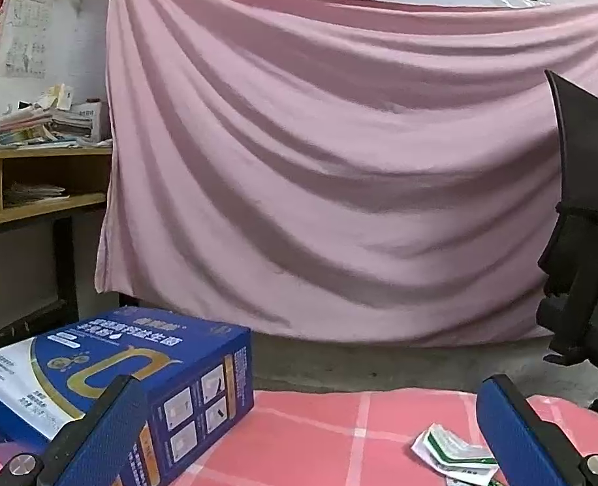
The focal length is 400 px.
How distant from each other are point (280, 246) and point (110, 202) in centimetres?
48.8

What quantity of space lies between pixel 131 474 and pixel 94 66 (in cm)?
134.2

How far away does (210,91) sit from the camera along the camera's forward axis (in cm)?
102.1

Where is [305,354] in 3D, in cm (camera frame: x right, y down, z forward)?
(2.1, 34.5, 121.2)

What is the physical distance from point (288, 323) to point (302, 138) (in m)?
0.49

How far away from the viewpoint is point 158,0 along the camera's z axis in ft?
3.25

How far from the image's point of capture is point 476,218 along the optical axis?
985 millimetres

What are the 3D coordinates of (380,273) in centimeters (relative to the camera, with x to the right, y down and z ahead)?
(21.2, 7.8, 102.9)

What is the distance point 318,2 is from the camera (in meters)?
0.95

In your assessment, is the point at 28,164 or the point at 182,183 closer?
the point at 28,164

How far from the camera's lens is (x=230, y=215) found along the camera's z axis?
107.0 cm

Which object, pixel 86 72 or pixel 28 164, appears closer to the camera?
pixel 28 164

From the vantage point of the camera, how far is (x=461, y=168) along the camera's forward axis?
3.131 feet

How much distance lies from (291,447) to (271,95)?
36.26 inches

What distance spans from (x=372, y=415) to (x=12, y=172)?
3.073 ft

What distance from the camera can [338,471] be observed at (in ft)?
0.83

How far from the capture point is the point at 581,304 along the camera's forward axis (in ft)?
1.79

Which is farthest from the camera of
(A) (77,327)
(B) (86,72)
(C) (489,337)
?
(B) (86,72)

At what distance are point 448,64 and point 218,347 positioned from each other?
0.97 m

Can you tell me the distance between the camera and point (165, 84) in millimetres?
1015

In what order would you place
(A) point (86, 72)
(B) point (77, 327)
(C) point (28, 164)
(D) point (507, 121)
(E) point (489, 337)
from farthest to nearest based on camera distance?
1. (A) point (86, 72)
2. (E) point (489, 337)
3. (D) point (507, 121)
4. (C) point (28, 164)
5. (B) point (77, 327)

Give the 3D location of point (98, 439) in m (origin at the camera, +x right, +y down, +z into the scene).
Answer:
(-0.047, 0.045, 0.076)

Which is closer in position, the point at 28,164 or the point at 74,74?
the point at 28,164
